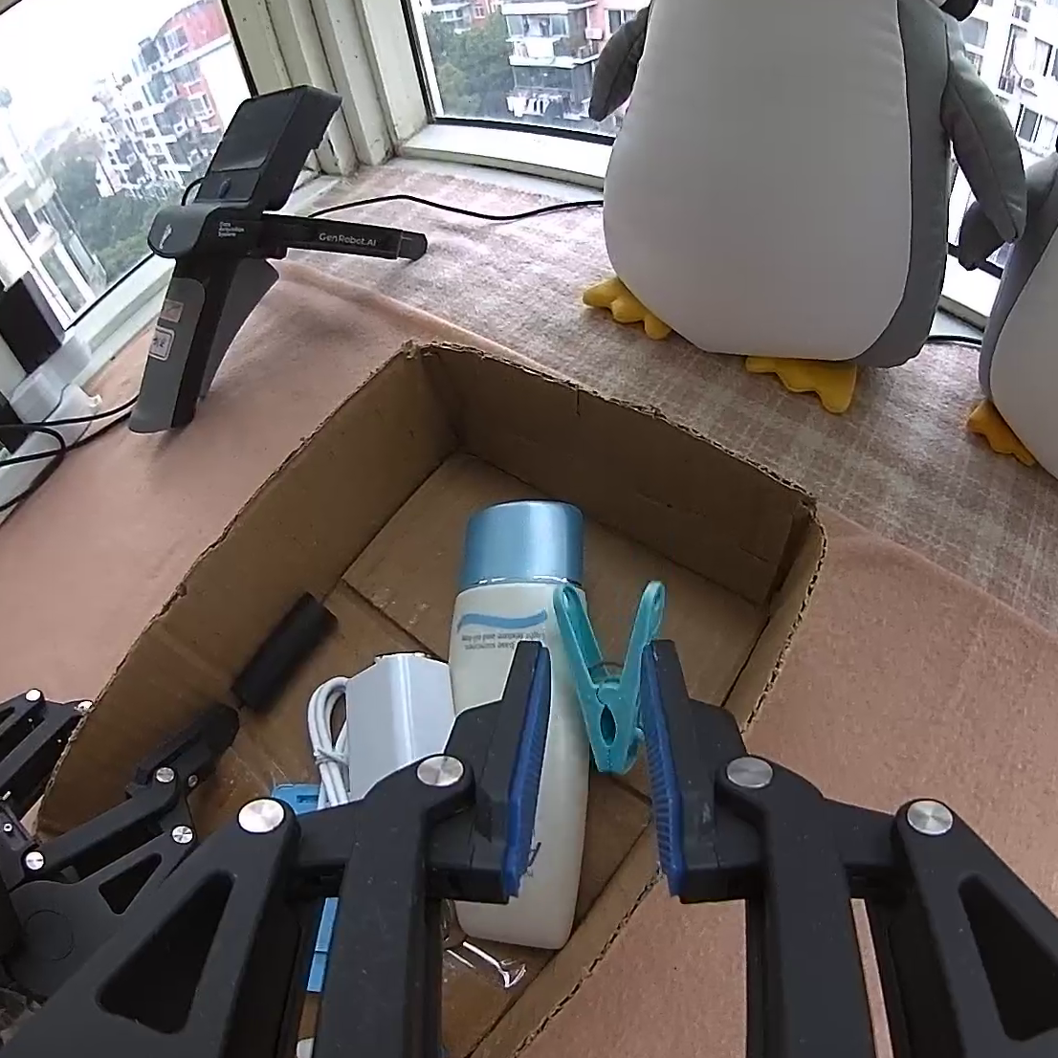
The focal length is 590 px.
> If the photo is rotated 90 degrees clockwise, which ends up farther left: the teal clothespin or the blue cap near (514, 539)?
the teal clothespin
> Picture a shutter sliding down over the image from the top. Which gets covered first: the blue cap near (514, 539) or the teal clothespin?
the blue cap
